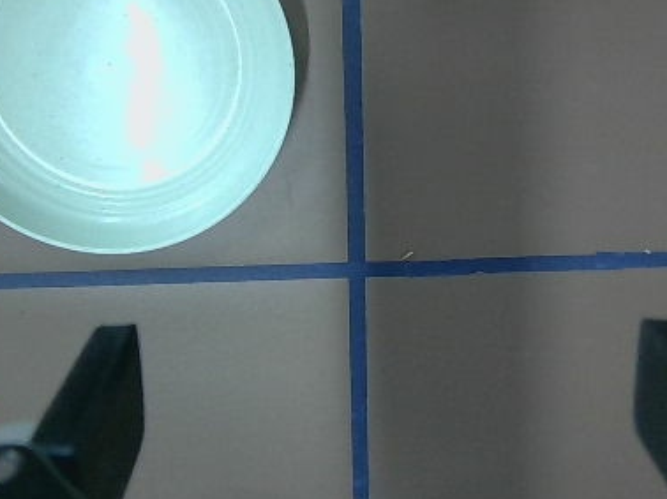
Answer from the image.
Q1. Is the plate at (99, 57) within a radius of 20 cm around the gripper fingertips? Answer yes or no.
A1. No

